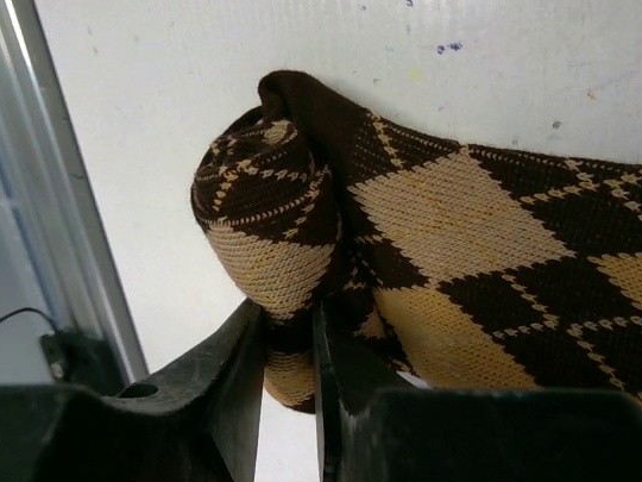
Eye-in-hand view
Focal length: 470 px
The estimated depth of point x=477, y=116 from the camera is 4.9 in.
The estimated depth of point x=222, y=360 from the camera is 3.6 in.
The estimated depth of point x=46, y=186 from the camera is 9.7 in.
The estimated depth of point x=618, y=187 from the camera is 4.1 in.
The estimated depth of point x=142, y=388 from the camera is 2.9 in.
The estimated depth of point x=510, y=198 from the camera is 4.5 in.
